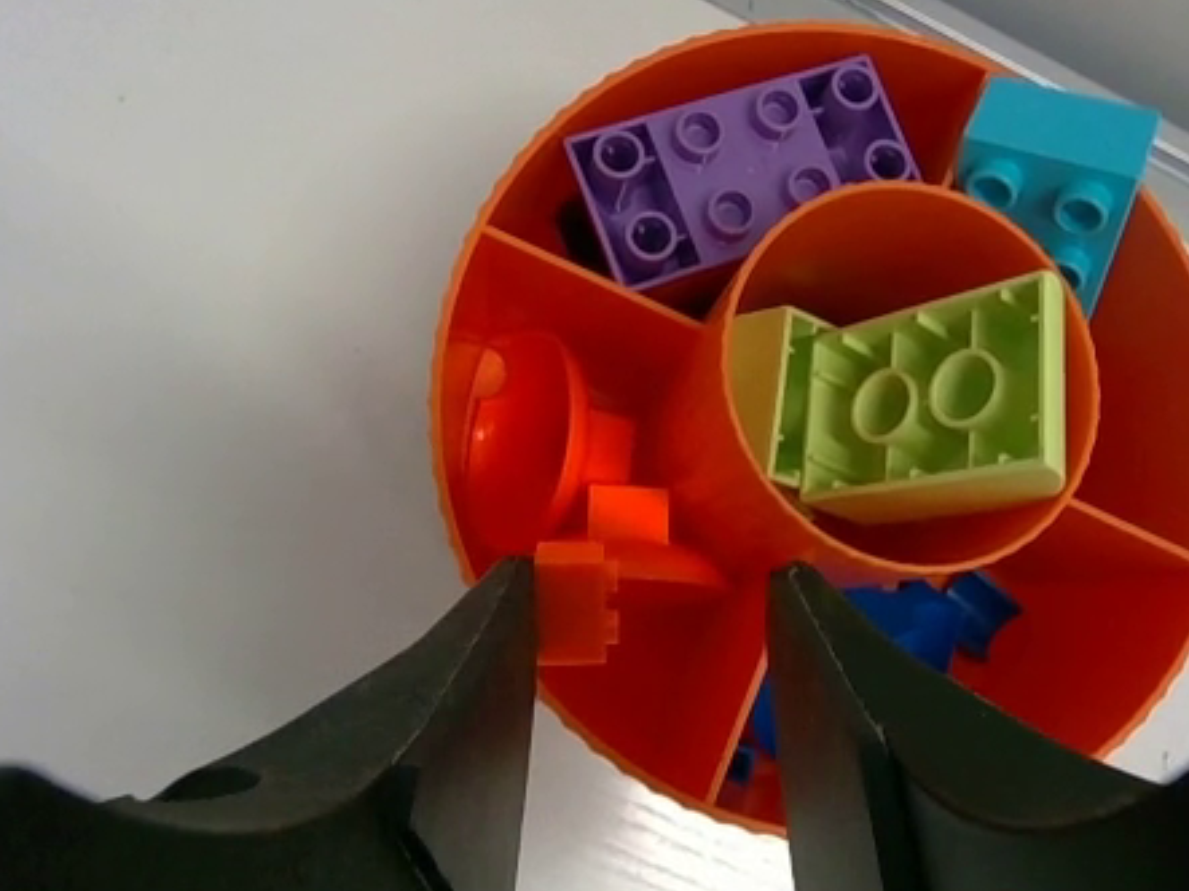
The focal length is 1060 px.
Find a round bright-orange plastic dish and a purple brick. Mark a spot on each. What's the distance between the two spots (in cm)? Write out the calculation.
Round bright-orange plastic dish: at (1115, 564), depth ≈ 20.8 cm
Purple brick: at (685, 186), depth ≈ 19.3 cm
Difference across the image ≈ 11.1 cm
Depth difference = 20.8 - 19.3 = 1.5 cm
Distance = sqrt(difference across the image^2 + depth difference^2) = sqrt(11.1^2 + 1.5^2) = 11.2 cm
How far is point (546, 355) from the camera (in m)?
0.213
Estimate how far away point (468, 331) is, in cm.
19.9
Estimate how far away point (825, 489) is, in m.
0.182
